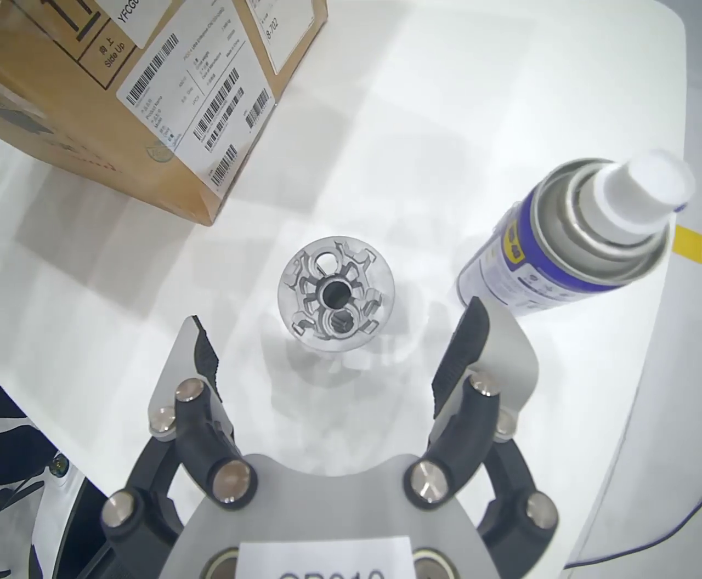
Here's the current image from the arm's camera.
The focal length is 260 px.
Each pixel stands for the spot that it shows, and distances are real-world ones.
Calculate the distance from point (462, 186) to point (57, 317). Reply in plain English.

My estimate is 14.6 inches.

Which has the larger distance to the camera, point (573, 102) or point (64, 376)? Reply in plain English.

Point (64, 376).

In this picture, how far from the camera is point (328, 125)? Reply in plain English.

The camera is 8.4 inches from point (328, 125).

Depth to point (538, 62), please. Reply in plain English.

It's about 7.5 inches away.

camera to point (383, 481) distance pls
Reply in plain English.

I'd say 2.4 inches.

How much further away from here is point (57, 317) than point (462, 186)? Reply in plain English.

2.3 inches, approximately.

